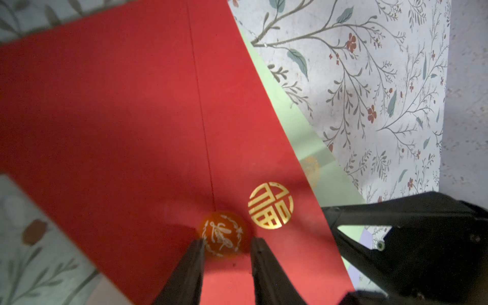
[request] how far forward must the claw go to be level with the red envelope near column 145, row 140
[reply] 0.8 centimeters
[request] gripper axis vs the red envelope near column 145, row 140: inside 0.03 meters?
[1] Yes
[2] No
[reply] [2] No
